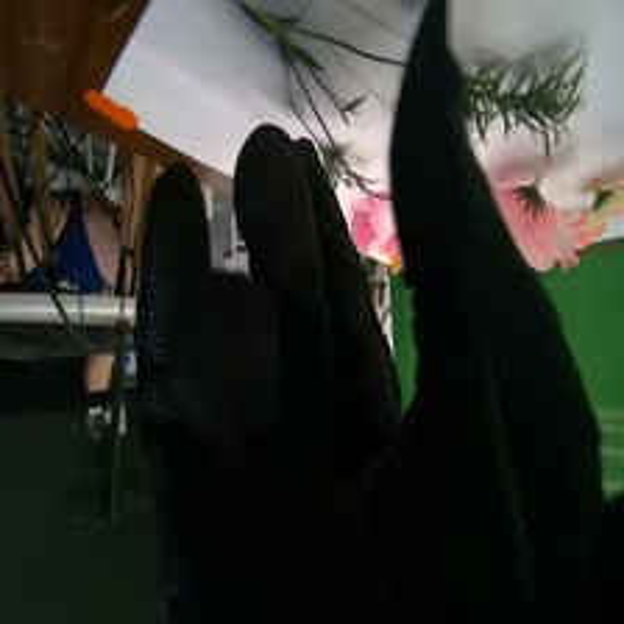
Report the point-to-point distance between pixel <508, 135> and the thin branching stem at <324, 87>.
Roughly 104 mm
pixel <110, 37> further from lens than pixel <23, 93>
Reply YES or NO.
NO
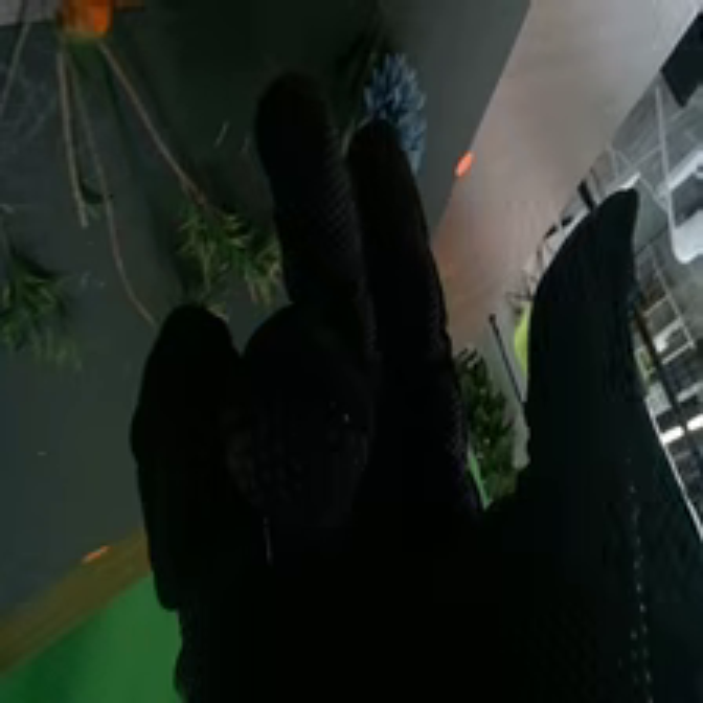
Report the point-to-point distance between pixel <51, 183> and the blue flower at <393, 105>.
Roughly 133 mm
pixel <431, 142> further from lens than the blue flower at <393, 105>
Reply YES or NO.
YES
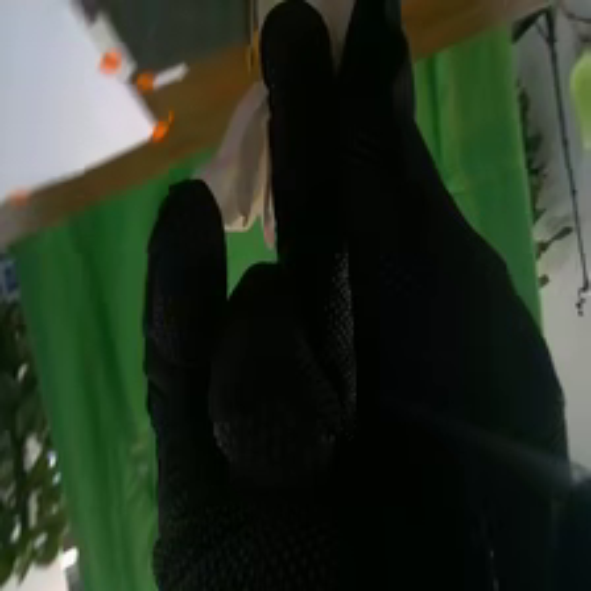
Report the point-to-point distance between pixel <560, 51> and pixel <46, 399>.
Roughly 3461 mm
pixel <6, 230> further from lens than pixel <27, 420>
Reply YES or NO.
NO
